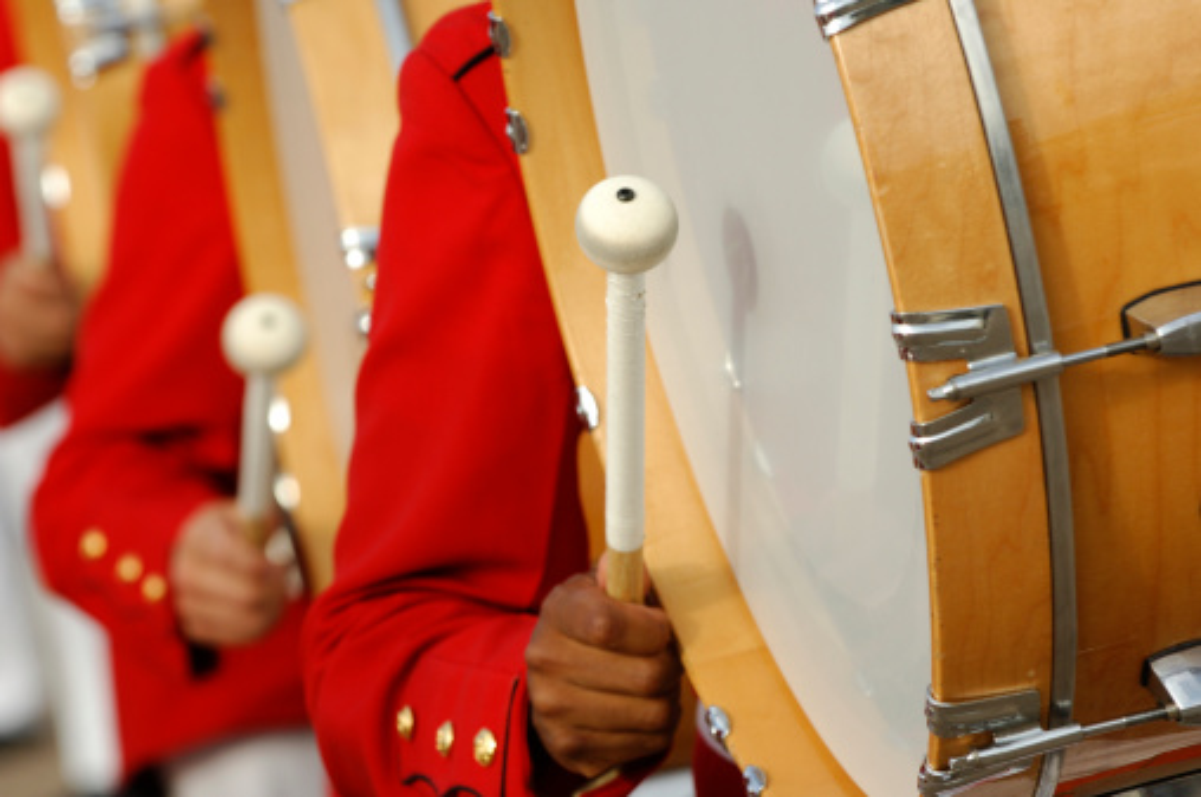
From where the picture was taken, the white felt mallet head at (x=627, y=225) is about 1.28 m away.
The real-world distance between the metal lug at (x=979, y=353) and the white felt mallet head at (x=627, y=225) is approximately 0.17 m.
The photo places the point at (x=476, y=76) at a depth of 1.66 m.
Of the two, the point at (x=665, y=616) and the metal lug at (x=979, y=353), the farther is the point at (x=665, y=616).
From the lens, the point at (x=769, y=50) is about 1.36 m away.
A string stretched from the point at (x=819, y=107) to the point at (x=476, y=76) would measure 0.38 m.
